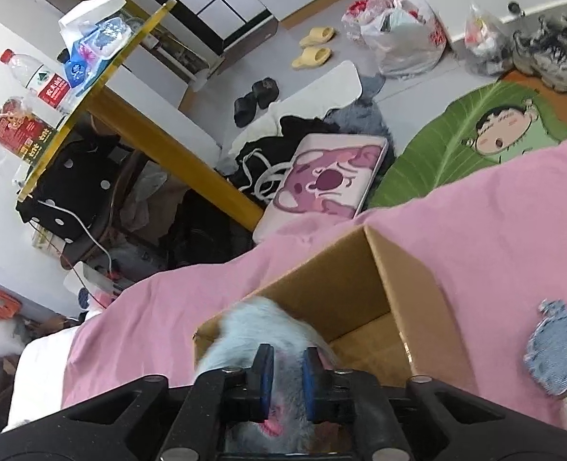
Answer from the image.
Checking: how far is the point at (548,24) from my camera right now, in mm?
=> 677 mm
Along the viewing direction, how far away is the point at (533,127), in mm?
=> 712 mm
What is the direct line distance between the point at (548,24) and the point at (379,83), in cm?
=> 65.3 cm
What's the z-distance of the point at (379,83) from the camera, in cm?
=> 119.1 cm
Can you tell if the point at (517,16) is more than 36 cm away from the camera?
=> yes
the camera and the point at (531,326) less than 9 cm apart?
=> no
